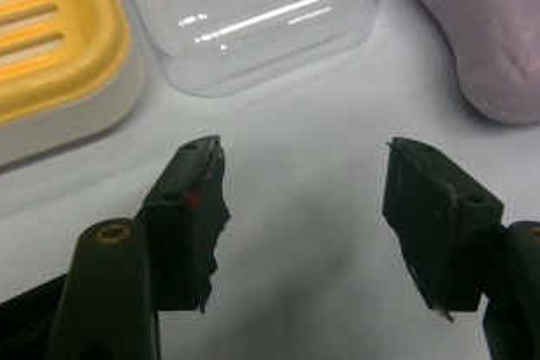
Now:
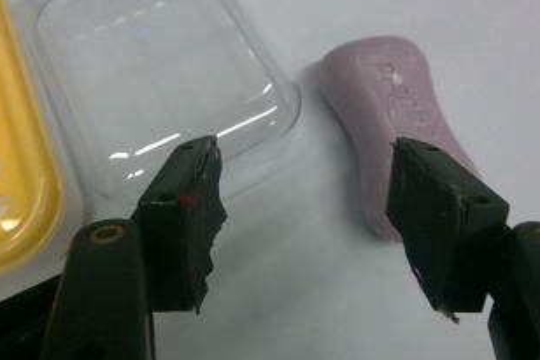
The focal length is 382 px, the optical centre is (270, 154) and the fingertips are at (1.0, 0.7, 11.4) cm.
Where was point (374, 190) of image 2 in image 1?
[477, 57]
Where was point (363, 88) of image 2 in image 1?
out of view
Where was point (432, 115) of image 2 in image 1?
out of view
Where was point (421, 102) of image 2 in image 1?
out of view
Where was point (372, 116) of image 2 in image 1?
out of view
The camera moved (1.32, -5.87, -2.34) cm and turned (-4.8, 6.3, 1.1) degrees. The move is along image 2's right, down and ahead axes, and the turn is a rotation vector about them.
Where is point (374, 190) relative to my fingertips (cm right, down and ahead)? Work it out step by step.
Match in image 1: (477, 57)
Lens distortion: small
Without the rotation = (477, 57) rotated by (4.8, -6.3, -1.1) degrees = (428, 25)
Parallax in y = 25 − 190 = -165 px
Pixels from centre = 25 − 154 = -129 px
Depth = (focal length × move down − pixels from centre × move ahead) / parallax = (382 × (-5.87) − (-129) × (-2.34)) / (-165) = (-2242.34 − 301.86) / (-165) = -2544.2 / (-165) = 15.4 cm
Right of the camera = (x − centre x) × depth / focal length = (374 − 270) × 15.4 / 382 = 4.2 cm
Down from the camera = (y − centre y) × depth / focal length = (190 − 154) × 15.4 / 382 = 1.5 cm
From the fingertips = (right, down, depth) − fingertips = (4.2, 1.5, 15.4) − (1.0, 0.7, 11.4) = (3.2, 0.8, 4.0) cm
Between the fingers? no
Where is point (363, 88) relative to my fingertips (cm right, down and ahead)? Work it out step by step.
Match in image 1: out of view, so can't triangulate
Depth by eye ≈ 16.3 cm
Right of the camera = (x − centre x) × depth / focal length = (363 − 270) × 16.3 / 382 = 4.0 cm
Down from the camera = (y − centre y) × depth / focal length = (88 − 154) × 16.3 / 382 = -2.8 cm
From the fingertips = (right, down, depth) − fingertips = (4.0, -2.8, 16.3) − (1.0, 0.7, 11.4) = (3.0, -3.5, 4.9) cm
Between the fingers? no
